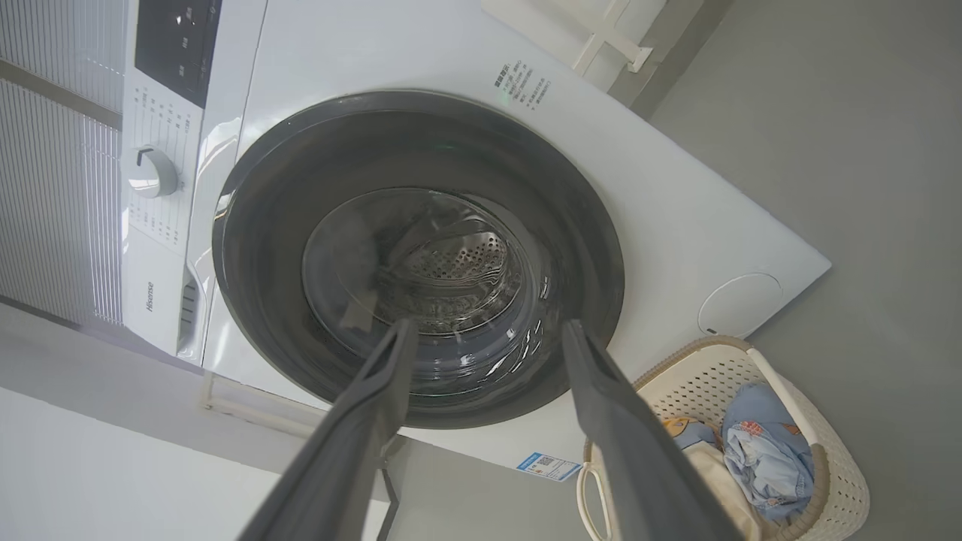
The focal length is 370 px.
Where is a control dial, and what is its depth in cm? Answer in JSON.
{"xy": [154, 172], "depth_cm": 38.4}
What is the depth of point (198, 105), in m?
0.36
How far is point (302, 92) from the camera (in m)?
0.35
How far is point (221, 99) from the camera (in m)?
0.35
